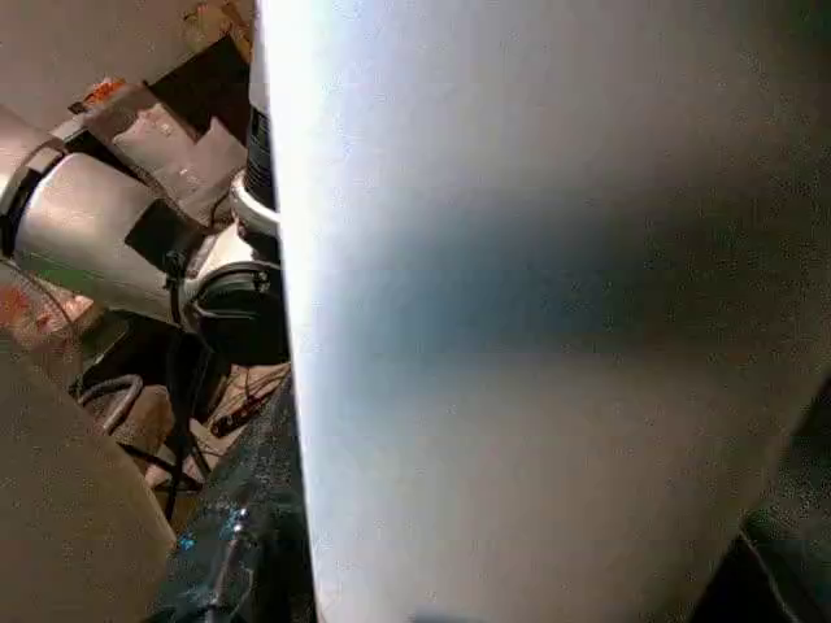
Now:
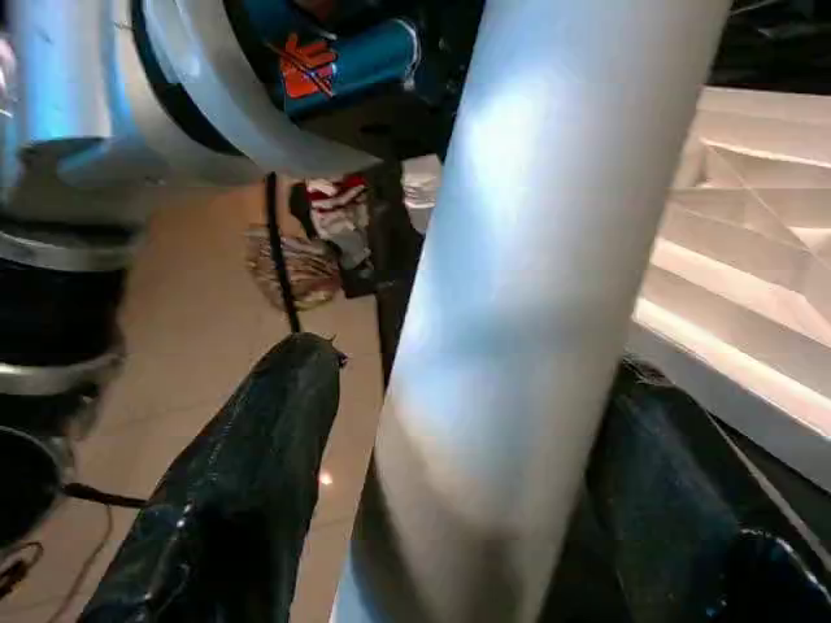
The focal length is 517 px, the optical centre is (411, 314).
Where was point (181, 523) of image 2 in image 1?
on the gripper
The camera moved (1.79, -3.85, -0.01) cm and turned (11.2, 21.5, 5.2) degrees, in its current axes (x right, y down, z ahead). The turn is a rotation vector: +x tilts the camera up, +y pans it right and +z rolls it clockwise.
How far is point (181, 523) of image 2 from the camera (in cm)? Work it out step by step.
In image 1: it moves with the camera, so can't triangulate
Depth by eye ≈ 4.6 cm
